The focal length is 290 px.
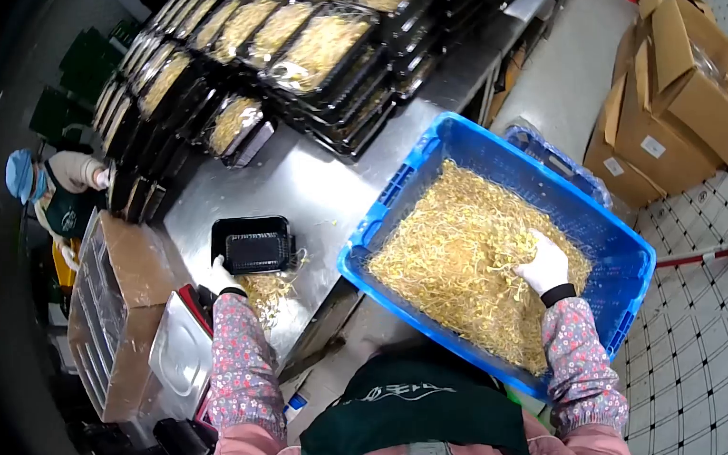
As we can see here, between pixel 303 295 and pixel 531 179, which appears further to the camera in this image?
pixel 303 295

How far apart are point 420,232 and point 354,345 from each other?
978 mm

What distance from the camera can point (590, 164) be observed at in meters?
1.19

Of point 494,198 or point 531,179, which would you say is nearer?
point 531,179

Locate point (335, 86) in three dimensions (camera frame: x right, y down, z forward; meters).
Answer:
(-0.050, -0.222, 0.425)

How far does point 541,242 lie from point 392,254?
32.2cm

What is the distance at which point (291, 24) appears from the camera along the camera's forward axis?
0.43m

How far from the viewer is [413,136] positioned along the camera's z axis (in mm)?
649

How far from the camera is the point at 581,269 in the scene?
65.2 cm

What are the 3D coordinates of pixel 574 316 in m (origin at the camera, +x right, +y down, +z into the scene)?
(0.316, 0.143, 0.349)

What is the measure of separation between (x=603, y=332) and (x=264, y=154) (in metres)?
0.94

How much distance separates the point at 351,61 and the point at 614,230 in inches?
24.62

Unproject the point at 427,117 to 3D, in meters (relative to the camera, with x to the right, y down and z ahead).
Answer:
(0.146, -0.262, 0.652)

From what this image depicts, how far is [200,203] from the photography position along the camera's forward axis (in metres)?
0.79

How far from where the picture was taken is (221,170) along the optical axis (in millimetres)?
790

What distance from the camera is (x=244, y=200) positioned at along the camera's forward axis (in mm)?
735

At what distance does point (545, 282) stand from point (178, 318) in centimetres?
81.0

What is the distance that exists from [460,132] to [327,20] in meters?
0.36

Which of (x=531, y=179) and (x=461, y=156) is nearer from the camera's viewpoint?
(x=531, y=179)

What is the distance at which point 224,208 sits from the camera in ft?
2.47

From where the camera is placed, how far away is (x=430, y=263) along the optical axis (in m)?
0.62
